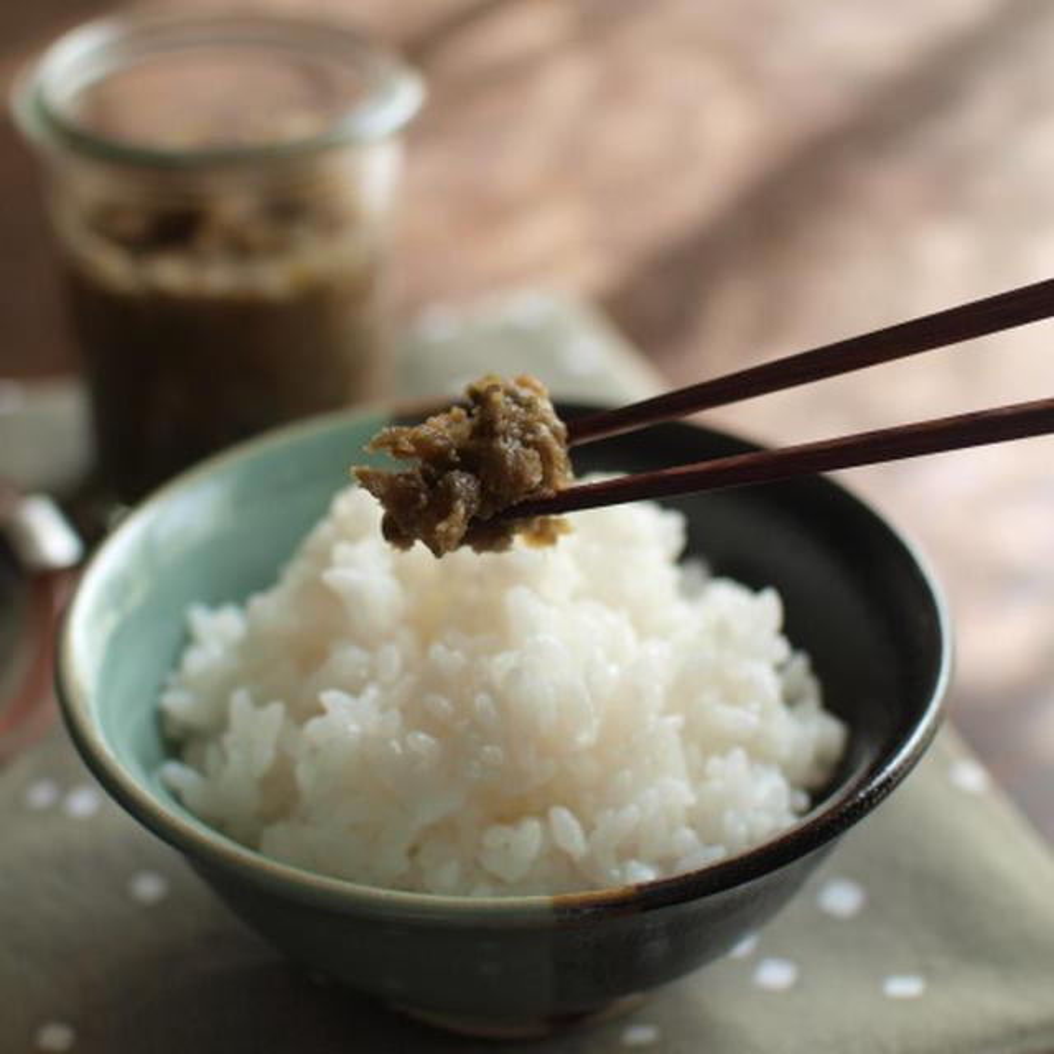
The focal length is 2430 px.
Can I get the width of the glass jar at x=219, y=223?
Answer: 8.1 centimetres
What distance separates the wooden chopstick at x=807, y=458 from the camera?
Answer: 30.9 centimetres
